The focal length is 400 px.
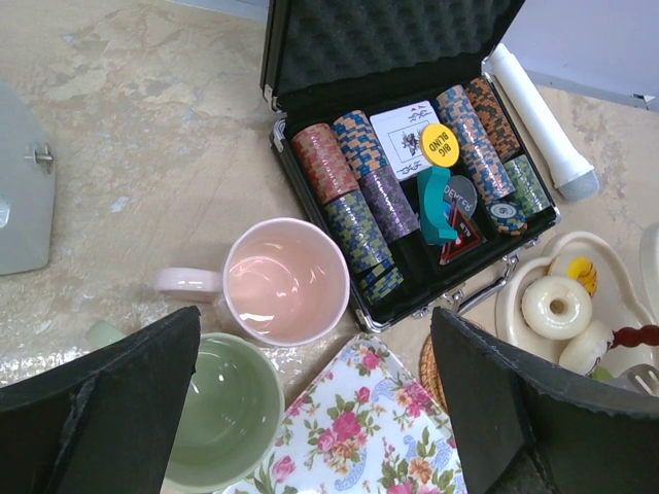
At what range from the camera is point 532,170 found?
1.529 feet

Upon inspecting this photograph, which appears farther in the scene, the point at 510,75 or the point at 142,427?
the point at 510,75

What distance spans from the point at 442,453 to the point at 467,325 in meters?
0.316

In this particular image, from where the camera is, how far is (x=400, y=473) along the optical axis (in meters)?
0.356

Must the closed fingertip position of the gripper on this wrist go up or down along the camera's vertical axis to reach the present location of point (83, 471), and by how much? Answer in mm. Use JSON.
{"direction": "down", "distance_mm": 20}

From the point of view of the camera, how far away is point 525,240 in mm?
441

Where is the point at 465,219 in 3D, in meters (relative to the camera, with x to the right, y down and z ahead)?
(0.140, -0.033, 0.431)

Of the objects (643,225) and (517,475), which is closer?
(517,475)

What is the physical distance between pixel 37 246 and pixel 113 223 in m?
0.055

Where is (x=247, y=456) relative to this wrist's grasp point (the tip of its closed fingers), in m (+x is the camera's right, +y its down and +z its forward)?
(-0.046, 0.101, 0.094)

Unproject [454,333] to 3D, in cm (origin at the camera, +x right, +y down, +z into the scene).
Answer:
(3.6, 2.5, 12.0)

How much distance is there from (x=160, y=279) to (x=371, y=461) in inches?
9.42

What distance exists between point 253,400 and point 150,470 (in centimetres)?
18.5

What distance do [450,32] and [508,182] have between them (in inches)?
6.70

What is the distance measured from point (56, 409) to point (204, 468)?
0.665 feet

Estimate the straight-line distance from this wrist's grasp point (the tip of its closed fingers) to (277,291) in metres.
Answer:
0.201

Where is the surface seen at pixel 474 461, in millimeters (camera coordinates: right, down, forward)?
(36, 55, 104)

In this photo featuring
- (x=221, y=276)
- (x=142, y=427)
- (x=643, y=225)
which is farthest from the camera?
(x=643, y=225)

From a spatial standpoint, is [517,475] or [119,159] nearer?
[517,475]

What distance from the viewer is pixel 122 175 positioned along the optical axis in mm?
323

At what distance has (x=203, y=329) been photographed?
319 mm

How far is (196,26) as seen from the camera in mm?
382

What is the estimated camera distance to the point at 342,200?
349mm

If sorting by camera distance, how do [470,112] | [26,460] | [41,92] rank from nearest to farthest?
1. [26,460]
2. [41,92]
3. [470,112]

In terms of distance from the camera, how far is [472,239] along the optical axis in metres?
0.438

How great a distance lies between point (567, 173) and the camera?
0.515 meters

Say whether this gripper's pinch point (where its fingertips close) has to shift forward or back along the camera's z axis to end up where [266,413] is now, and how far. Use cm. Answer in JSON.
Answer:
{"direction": "forward", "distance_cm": 11.1}
